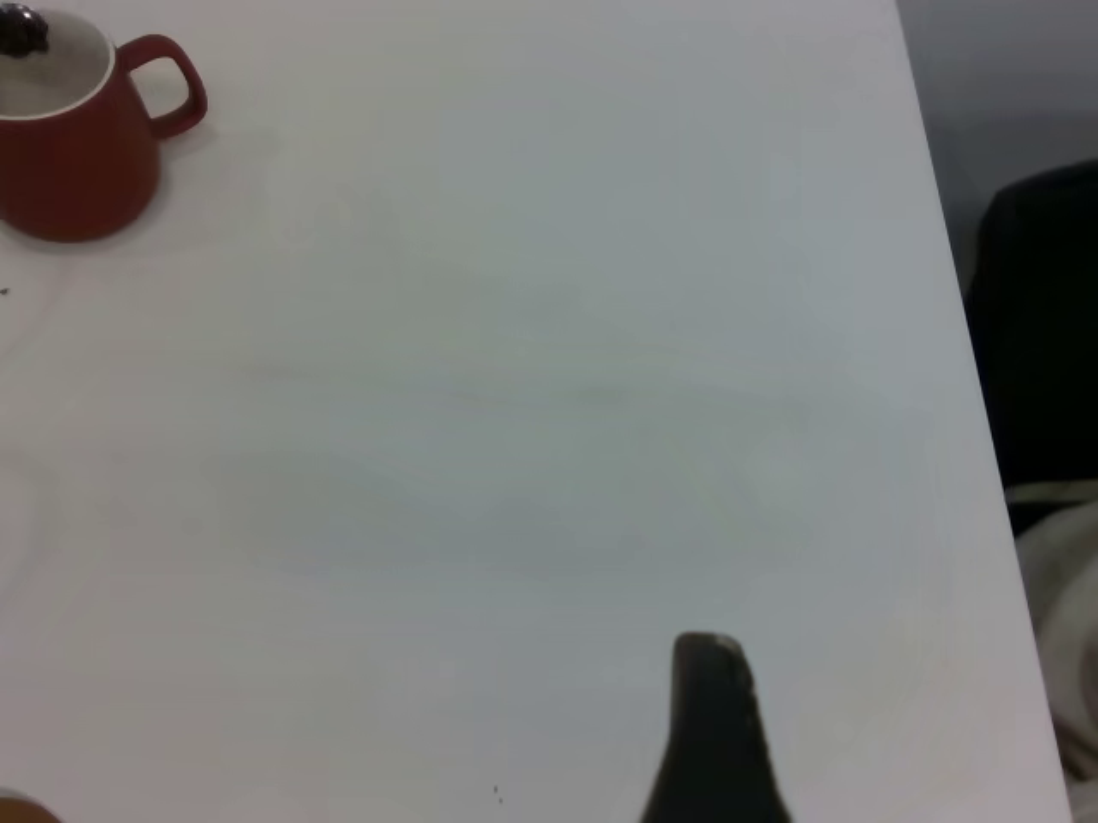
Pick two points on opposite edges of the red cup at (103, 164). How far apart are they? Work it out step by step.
Real size ≈ 10.2 cm
Edges: (103, 35), (103, 235)
Size in the image = 235 - 35 = 200 px
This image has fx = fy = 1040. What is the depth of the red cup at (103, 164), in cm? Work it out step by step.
Distance from the camera = focal length · real size / size in the image = 1040 · 10.2 / 200 = 53.0 cm
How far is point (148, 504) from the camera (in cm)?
49.2
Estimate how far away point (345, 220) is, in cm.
58.6
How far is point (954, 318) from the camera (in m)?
0.587
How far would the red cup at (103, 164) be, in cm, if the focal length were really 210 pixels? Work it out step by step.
Distance from the camera = focal length · real size / size in the image = 210 · 10.2 / 200 = 10.7 cm
